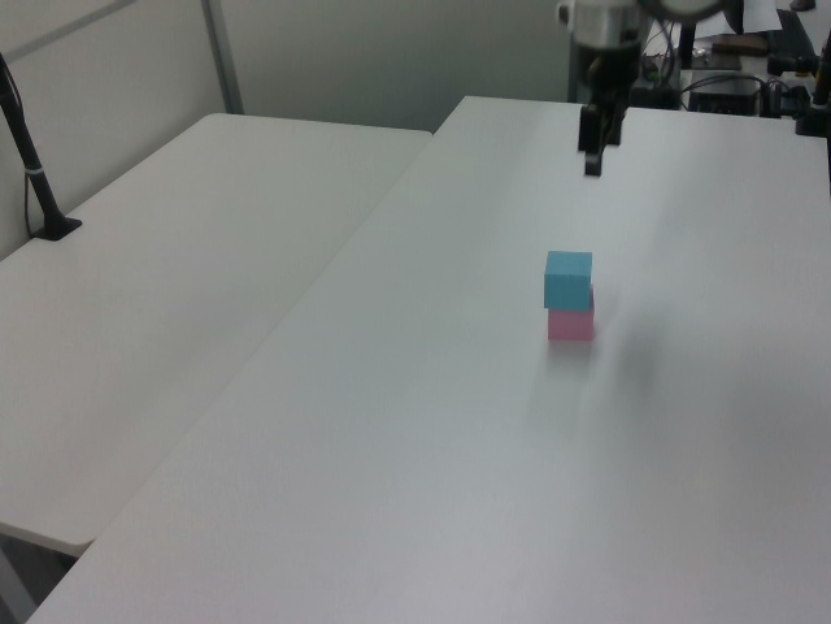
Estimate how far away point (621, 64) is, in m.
0.95
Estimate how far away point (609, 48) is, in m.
0.94
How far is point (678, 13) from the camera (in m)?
0.80
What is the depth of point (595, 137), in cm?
97.2
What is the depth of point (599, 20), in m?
0.91
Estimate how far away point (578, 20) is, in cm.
93.6
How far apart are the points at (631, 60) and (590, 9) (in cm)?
8.3
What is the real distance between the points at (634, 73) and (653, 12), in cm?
14.2
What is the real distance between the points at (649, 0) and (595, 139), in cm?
19.5
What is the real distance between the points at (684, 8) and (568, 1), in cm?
21.2
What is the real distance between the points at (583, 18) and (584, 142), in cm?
15.1
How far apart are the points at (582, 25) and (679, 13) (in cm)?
15.3
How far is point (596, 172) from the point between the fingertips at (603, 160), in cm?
5.4
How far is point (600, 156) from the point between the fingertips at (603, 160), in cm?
6.0
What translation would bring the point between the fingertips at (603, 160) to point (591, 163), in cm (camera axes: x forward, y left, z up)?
-5.4, 2.8, -1.4
